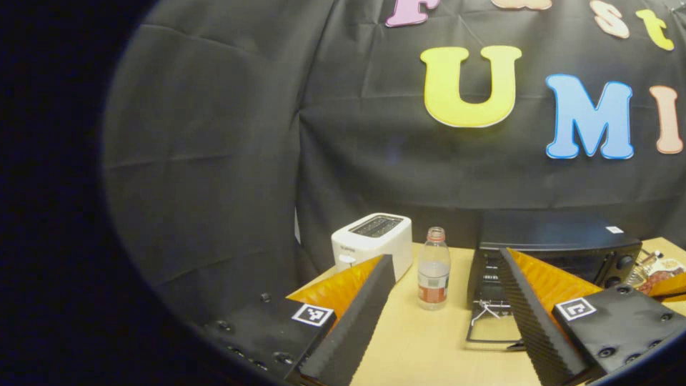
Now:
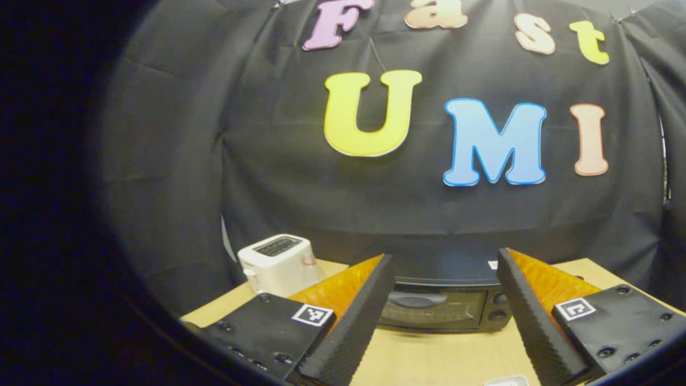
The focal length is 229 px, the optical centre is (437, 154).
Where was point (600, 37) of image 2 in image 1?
[662, 25]
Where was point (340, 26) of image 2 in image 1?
[423, 4]
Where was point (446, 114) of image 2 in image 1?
[547, 88]
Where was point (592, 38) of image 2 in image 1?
[656, 25]
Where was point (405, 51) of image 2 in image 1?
[498, 28]
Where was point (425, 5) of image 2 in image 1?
out of view
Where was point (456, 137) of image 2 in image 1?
[558, 110]
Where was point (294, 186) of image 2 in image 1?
[388, 161]
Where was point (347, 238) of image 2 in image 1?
[447, 214]
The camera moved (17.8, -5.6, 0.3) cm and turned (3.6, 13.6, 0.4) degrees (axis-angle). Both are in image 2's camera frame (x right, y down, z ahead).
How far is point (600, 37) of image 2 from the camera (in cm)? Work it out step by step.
In image 1: (662, 25)
Lens distortion: too large to triangulate
Depth by eye ≈ 89.2 cm
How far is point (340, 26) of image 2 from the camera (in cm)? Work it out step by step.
In image 1: (423, 4)
Lens distortion: too large to triangulate
Depth by eye ≈ 85.1 cm
